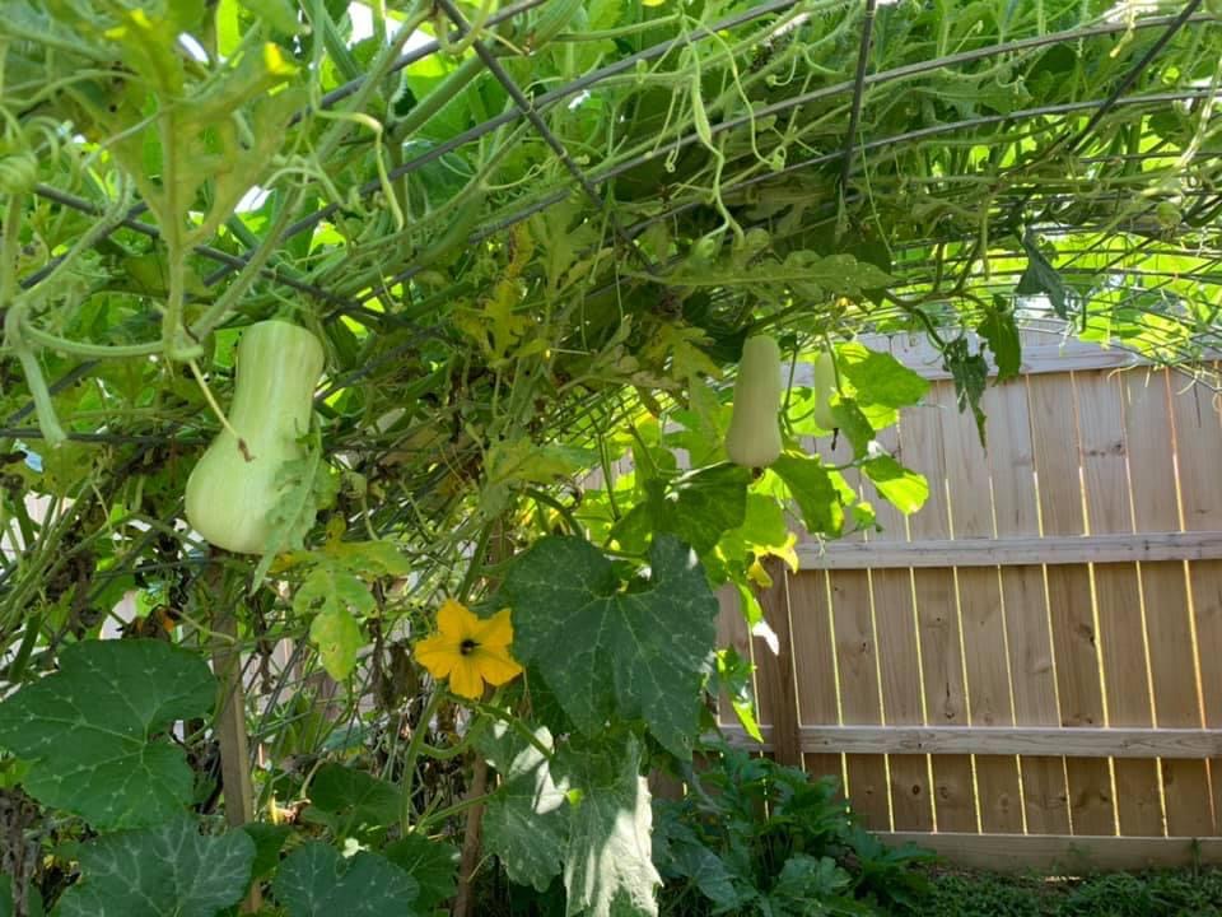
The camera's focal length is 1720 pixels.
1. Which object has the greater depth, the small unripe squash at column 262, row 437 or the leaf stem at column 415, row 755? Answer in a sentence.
It would be the leaf stem.
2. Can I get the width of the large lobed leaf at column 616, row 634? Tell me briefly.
Close to 24cm.
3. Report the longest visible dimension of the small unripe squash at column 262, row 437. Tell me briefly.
22cm.
